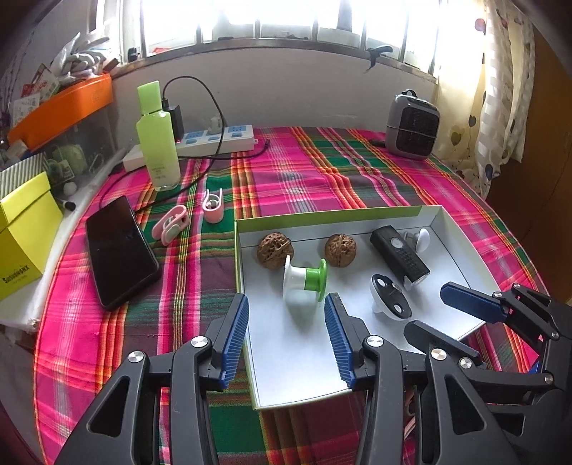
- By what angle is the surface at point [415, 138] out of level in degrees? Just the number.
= 85
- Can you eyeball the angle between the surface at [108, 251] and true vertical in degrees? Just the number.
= 87
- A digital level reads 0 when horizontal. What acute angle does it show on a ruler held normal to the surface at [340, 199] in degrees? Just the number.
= 90
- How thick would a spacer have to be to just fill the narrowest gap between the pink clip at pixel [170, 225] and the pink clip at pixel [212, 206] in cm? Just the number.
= 1.8
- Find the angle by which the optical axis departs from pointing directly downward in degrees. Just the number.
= 45
